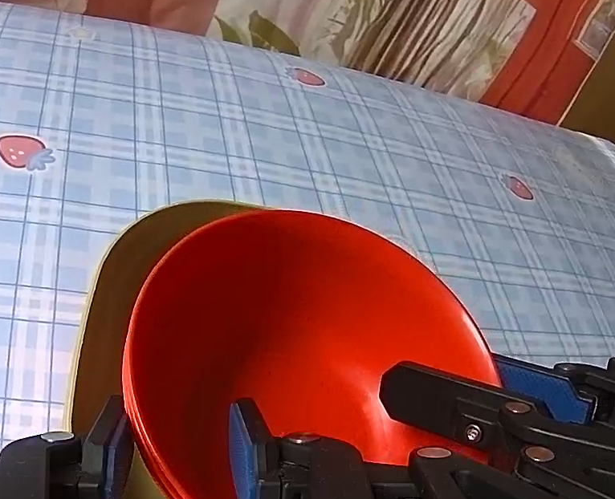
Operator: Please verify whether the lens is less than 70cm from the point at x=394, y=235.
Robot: Yes
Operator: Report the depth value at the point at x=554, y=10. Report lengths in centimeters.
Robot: About 50.0cm.
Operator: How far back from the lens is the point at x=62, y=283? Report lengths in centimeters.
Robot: Somewhere near 21.9cm.
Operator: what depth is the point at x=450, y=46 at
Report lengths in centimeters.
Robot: Around 53.0cm.
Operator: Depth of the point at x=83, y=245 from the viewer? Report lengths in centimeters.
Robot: Somewhere near 23.5cm.
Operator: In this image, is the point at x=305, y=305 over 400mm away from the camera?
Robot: No
